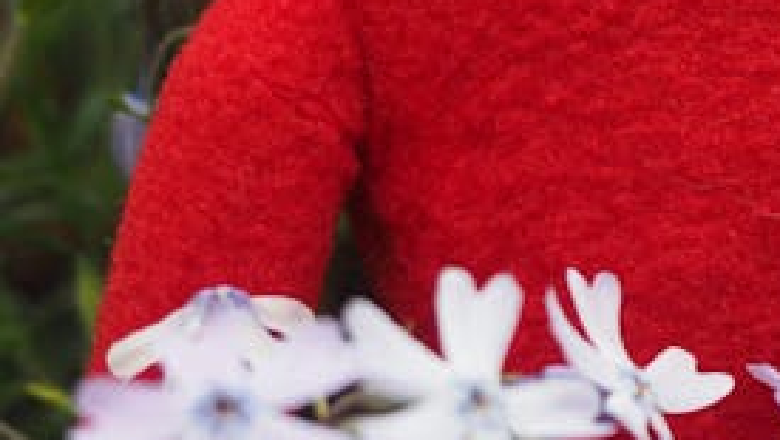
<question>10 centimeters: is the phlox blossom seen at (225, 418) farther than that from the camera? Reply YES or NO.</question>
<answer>YES</answer>
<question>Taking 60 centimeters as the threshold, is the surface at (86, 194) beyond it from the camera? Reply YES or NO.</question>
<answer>NO</answer>
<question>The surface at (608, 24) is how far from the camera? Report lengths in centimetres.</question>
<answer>26.9 centimeters</answer>
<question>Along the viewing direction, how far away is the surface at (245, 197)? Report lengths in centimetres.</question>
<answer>26.4 centimeters</answer>
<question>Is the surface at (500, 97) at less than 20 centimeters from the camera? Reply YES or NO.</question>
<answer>NO</answer>
